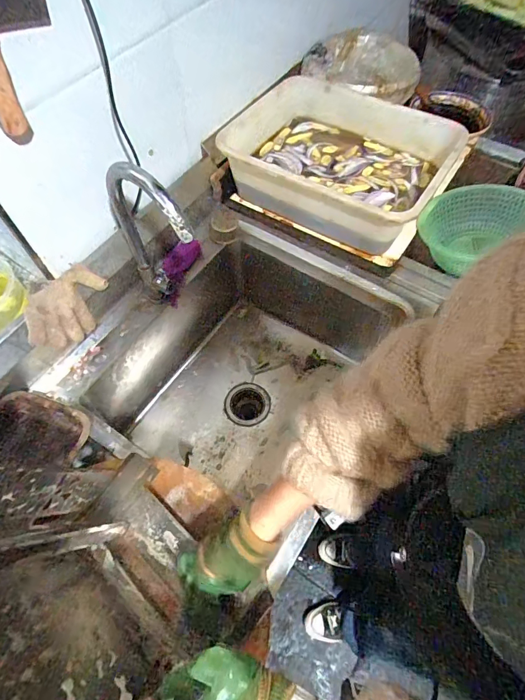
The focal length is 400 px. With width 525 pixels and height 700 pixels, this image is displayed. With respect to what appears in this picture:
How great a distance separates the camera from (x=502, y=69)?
1.25 metres

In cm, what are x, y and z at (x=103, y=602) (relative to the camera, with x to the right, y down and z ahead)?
(-20.0, 31.8, 50.5)

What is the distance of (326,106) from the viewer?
3.056 feet

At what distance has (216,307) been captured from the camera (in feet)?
3.26

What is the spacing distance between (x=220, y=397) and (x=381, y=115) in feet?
2.44

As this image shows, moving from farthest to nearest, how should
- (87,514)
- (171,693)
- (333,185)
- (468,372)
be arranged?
1. (333,185)
2. (87,514)
3. (171,693)
4. (468,372)

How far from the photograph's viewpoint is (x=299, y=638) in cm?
114.1

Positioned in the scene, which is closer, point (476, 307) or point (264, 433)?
point (476, 307)

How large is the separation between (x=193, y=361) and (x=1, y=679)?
2.336 ft

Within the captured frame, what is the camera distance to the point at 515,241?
27.2 cm

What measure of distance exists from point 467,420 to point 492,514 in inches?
2.64

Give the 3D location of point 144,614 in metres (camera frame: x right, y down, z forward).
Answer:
(-0.156, 0.349, 0.528)

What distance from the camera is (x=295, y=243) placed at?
0.89 meters

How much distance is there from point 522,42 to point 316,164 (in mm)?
972

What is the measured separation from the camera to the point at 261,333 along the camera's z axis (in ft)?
3.43

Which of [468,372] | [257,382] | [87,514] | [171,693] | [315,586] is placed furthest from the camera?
[315,586]

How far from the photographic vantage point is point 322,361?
1.02m

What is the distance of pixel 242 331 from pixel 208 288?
0.483 ft

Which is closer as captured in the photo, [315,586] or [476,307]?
[476,307]

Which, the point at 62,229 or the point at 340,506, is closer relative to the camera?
the point at 340,506

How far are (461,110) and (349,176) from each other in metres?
0.45

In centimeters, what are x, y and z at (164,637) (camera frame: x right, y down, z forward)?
(-12.7, 37.0, 51.5)

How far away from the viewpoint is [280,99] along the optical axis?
3.015 feet
